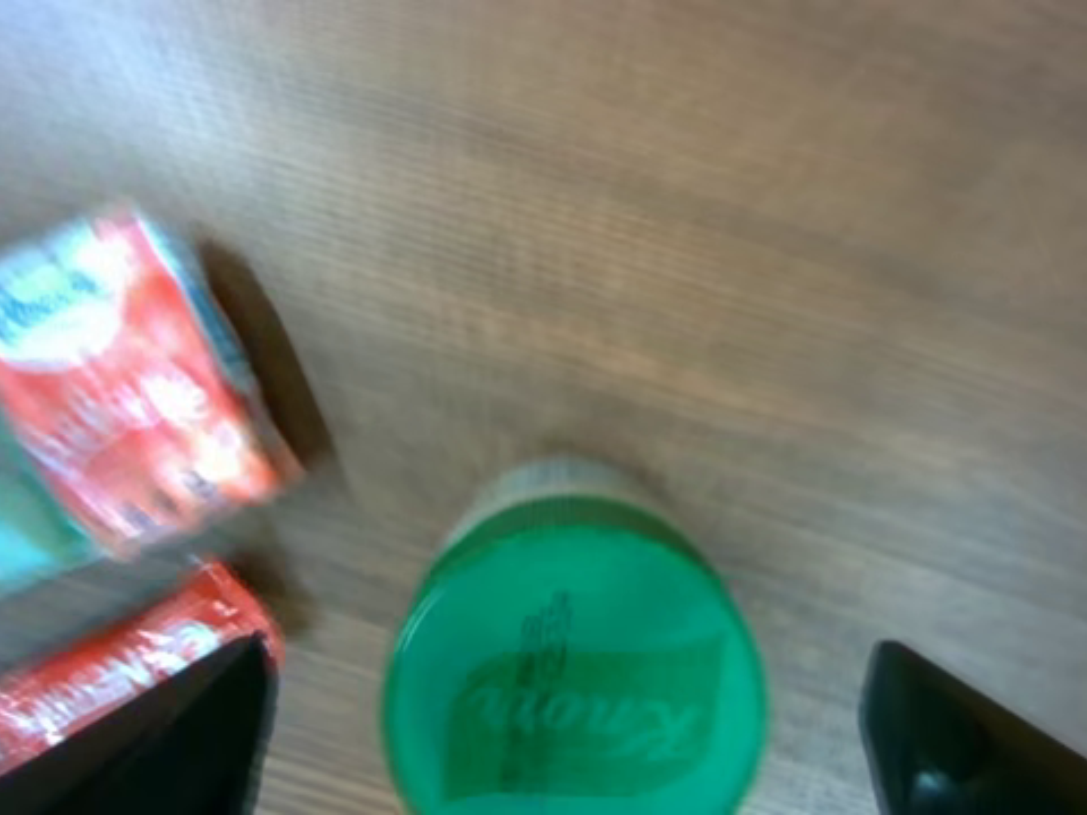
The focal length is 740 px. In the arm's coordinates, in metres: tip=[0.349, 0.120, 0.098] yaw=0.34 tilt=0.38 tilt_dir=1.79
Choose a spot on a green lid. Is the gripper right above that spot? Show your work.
Green lid: at (578, 693)
Spot straight below the gripper: (560, 618)
Offset right in the picture: about 0.003 m
Offset up in the picture: about -0.013 m
Picture right, in the arm's axes = (cos(yaw), sin(yaw)) = (cos(0.34), sin(0.34)) = (0.943, 0.333)
Picture up, in the arm's axes = (-sin(yaw), cos(yaw)) = (-0.333, 0.943)
Move = offset right * picture right + offset up * picture up = 0.003 * (0.943, 0.333) + (-0.013) * (-0.333, 0.943) = (0.007, -0.011) m
New position = tip + move = (0.349, 0.120) + (0.007, -0.011) = (0.356, 0.109) m
Length of the move = sqrt(0.007^2 + (-0.011)^2) = 0.013 m
Lined up (within 0.02 m)? 0.013 < 0.02, so yes
